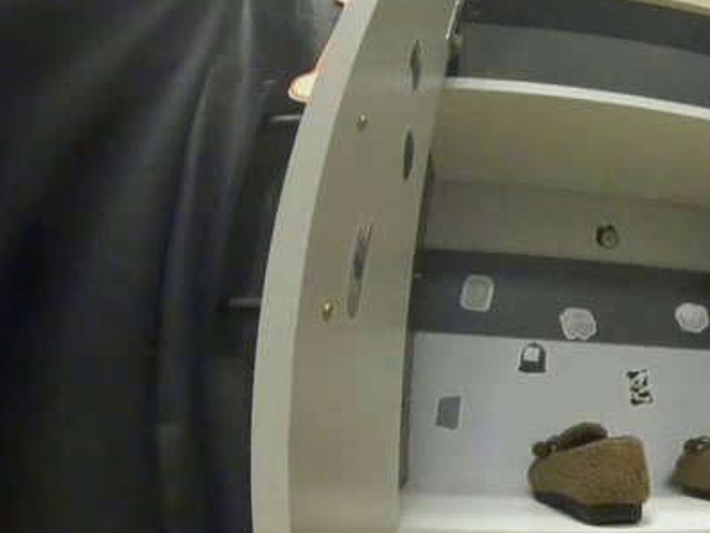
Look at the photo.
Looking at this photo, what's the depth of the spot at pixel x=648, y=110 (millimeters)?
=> 512
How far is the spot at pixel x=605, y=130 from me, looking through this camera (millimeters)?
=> 567
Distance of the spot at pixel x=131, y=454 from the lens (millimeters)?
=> 712
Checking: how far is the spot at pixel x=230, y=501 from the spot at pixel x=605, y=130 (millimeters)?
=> 757
